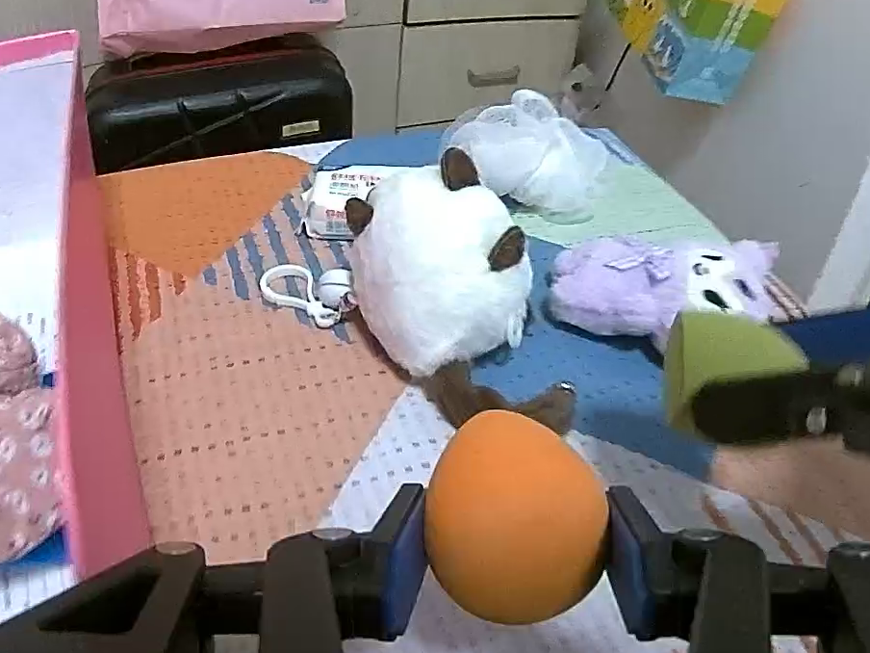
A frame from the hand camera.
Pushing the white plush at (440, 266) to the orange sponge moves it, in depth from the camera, closer
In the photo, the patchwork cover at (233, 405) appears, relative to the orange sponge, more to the left.
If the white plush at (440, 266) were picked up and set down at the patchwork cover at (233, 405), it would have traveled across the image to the left.
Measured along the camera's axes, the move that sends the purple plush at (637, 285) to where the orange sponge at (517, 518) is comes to 2.1 in to the left, 2.1 in down and 7.0 in back.
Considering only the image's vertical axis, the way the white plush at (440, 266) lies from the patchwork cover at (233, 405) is up.
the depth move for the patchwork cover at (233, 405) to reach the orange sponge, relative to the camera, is closer
